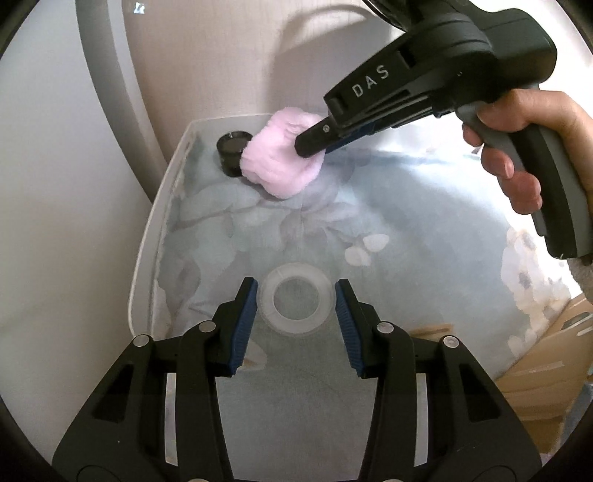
(1) Say the depth of the point at x=259, y=260.
Options: 0.111 m | 0.280 m | 0.176 m | 0.070 m
Solution: 0.176 m
(2) Let me check the distance from the point at x=163, y=125 to the point at x=469, y=226.
Options: 0.173 m | 0.080 m | 0.373 m
Solution: 0.373 m
(3) What's the spatial distance between the point at x=416, y=271 and the point at x=397, y=346?
Options: 0.129 m | 0.478 m | 0.919 m | 0.249 m
Solution: 0.129 m
